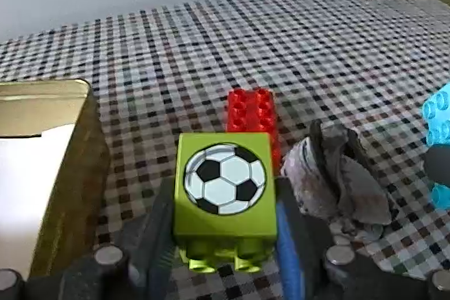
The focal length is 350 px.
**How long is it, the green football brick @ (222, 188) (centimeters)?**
About 4.4 centimeters.

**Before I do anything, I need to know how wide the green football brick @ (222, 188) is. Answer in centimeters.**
About 3.1 centimeters.

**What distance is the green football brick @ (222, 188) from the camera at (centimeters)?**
About 10.9 centimeters.

